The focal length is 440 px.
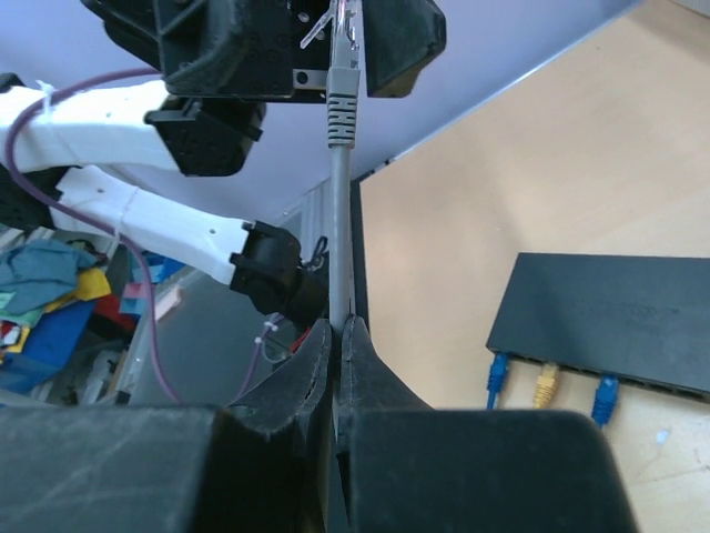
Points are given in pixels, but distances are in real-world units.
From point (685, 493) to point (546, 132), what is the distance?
1.261 feet

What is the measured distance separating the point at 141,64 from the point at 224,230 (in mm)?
326

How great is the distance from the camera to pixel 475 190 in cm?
53.2

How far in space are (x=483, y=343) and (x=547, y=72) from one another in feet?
1.264

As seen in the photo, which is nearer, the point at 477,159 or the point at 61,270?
the point at 477,159

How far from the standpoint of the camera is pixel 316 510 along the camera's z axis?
70 mm

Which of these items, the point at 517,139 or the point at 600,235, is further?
the point at 517,139

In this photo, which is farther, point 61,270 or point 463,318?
point 61,270

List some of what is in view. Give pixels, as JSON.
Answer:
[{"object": "cable", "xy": [341, 222]}]

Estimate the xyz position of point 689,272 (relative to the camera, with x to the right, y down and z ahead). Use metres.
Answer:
(0.239, 0.002, 0.312)

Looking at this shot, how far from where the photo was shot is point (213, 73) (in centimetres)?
17.8

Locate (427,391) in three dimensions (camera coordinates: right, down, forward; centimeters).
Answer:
(6.8, 11.7, 42.1)

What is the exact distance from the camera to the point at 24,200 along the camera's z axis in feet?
1.381

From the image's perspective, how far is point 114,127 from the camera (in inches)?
13.57

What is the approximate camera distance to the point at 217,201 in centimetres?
81.8

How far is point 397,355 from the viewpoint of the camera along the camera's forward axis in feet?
1.532

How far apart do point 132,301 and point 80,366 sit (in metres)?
0.481

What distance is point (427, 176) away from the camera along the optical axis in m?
0.607
